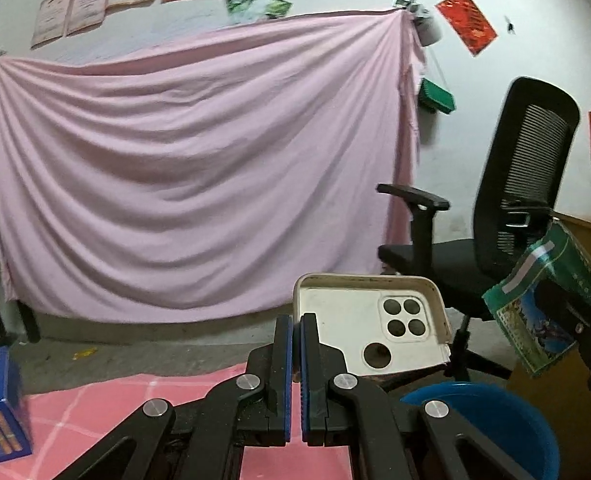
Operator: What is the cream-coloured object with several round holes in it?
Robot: It looks like a phone case with camera cutouts.
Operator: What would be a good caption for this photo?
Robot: A robot gripper holds up an item in a room with draped pink fabric.
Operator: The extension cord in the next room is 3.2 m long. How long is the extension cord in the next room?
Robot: 3.2 m
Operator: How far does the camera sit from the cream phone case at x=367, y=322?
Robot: 12.7 cm
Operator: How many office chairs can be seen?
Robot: There is one office chair.
